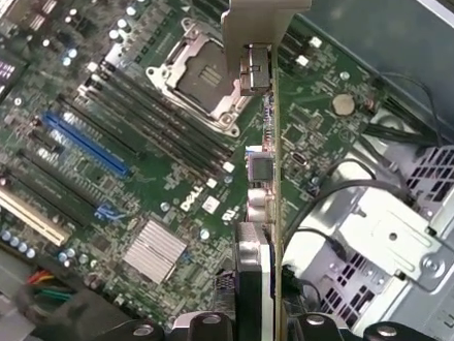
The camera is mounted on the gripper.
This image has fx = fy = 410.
1. Which direction, left or right as seen in the image, should the silver metal drive cage be nudged to get it farther from the empty processor socket?
(A) left
(B) right
B
2. Does a push to the left in the image carry the silver metal drive cage toward or away from the empty processor socket?
(A) toward
(B) away from
A
3. Suppose a depth sensor read the card seen at (255, 256) as exactly as far away as the silver metal drive cage, and the reading for the silver metal drive cage was accurate. Was the reading for the card seen at (255, 256) too low or too high?
(A) too low
(B) too high
B
4. Of the card seen at (255, 256) and the empty processor socket, is the empty processor socket the one that isn't nearer the camera?
(A) yes
(B) no
A
